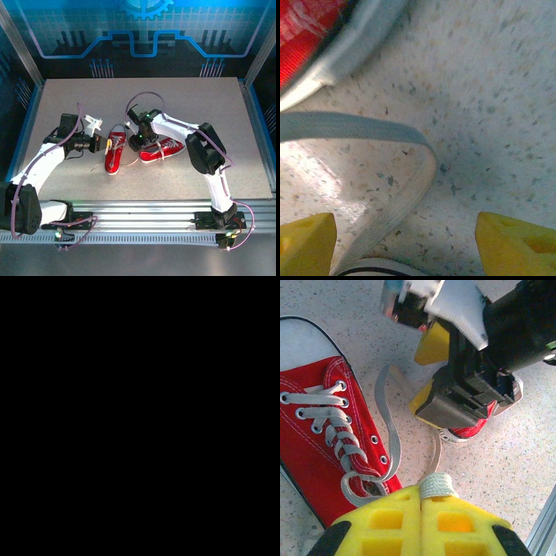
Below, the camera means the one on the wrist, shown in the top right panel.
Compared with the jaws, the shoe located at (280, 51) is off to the left.
